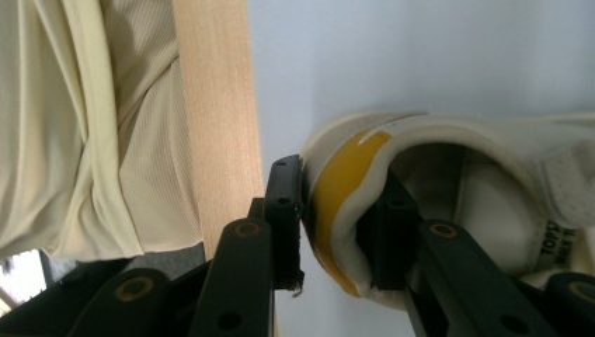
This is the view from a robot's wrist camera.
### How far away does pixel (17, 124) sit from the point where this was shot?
Approx. 0.198 m.

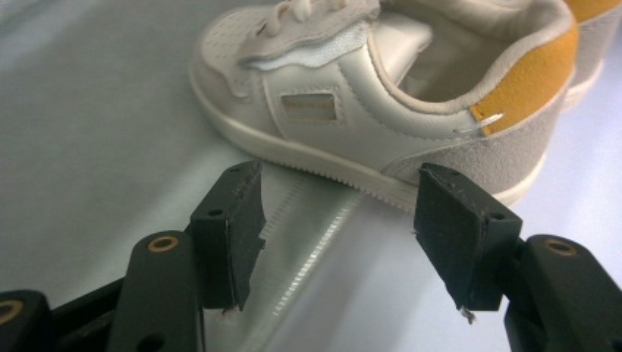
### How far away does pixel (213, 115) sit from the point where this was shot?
Approx. 0.158 m.

